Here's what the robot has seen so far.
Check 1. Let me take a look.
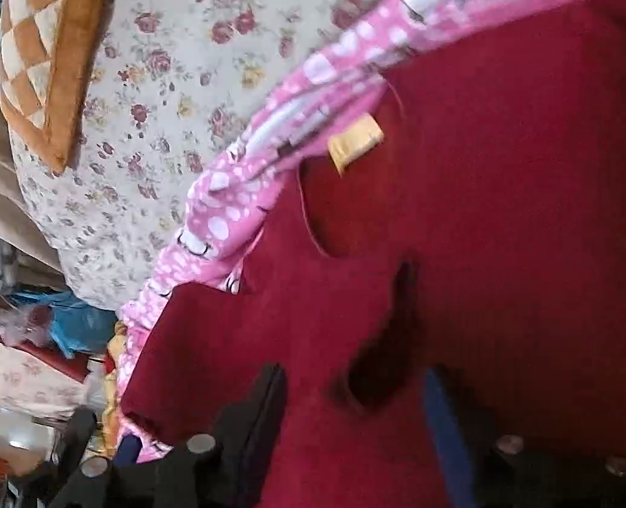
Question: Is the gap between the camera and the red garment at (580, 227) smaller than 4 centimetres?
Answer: No

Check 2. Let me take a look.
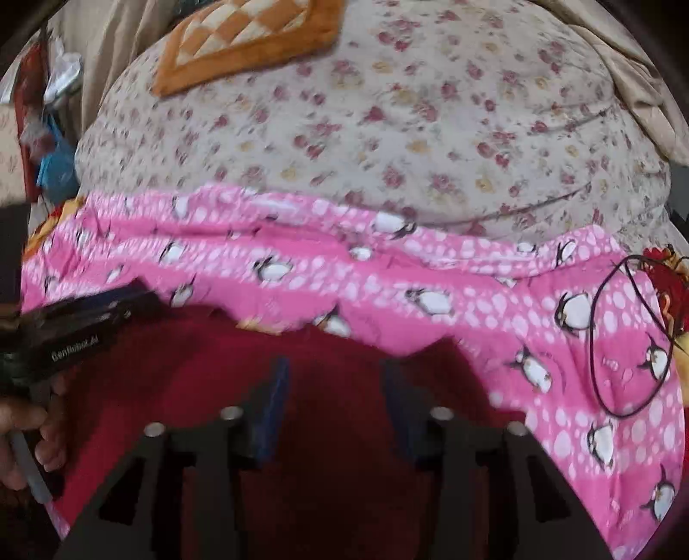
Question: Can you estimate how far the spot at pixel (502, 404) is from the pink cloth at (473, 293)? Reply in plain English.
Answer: Measured point to point, the pink cloth at (473, 293) and the spot at pixel (502, 404) are 14.1 centimetres apart.

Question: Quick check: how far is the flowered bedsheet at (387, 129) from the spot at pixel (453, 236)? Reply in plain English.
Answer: The flowered bedsheet at (387, 129) and the spot at pixel (453, 236) are 17.1 centimetres apart.

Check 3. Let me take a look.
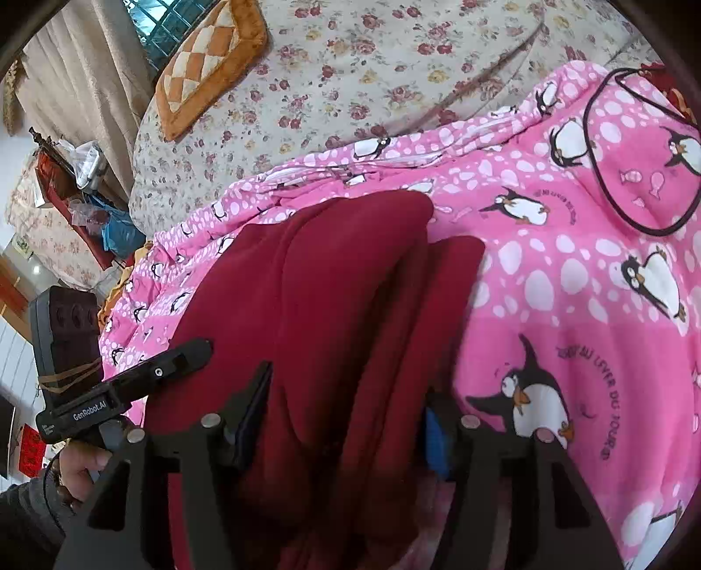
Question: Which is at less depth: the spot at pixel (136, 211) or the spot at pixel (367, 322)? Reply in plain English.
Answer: Comparing how far the spot at pixel (136, 211) and the spot at pixel (367, 322) are from the camera, the nearer is the spot at pixel (367, 322).

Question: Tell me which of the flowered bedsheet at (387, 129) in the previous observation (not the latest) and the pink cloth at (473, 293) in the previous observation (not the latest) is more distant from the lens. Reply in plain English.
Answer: Looking at the flowered bedsheet at (387, 129) in the previous observation (not the latest) and the pink cloth at (473, 293) in the previous observation (not the latest), the one further back is the flowered bedsheet.

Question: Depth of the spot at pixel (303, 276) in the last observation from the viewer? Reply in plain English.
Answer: The range from the camera to the spot at pixel (303, 276) in the last observation is 12.2 centimetres.

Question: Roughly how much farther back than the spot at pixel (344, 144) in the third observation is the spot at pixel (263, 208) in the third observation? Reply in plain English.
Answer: Relative to the camera, the spot at pixel (263, 208) in the third observation is deeper than the spot at pixel (344, 144) in the third observation by 11.2 centimetres.

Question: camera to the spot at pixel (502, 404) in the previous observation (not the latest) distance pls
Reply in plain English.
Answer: Along the camera's viewing axis, the spot at pixel (502, 404) in the previous observation (not the latest) is 15.3 centimetres out.

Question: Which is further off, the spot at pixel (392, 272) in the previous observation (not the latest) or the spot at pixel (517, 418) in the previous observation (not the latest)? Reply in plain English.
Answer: Measured from the camera, the farther of the spot at pixel (392, 272) in the previous observation (not the latest) and the spot at pixel (517, 418) in the previous observation (not the latest) is the spot at pixel (392, 272) in the previous observation (not the latest).

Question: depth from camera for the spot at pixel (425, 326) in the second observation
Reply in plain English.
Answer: The range from the camera to the spot at pixel (425, 326) in the second observation is 23.0 centimetres.

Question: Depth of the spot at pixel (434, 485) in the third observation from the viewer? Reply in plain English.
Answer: The distance between the lens and the spot at pixel (434, 485) in the third observation is 7.6 centimetres.

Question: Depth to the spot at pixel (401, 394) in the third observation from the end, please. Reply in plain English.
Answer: The spot at pixel (401, 394) in the third observation from the end appears at a camera distance of 13.1 centimetres.

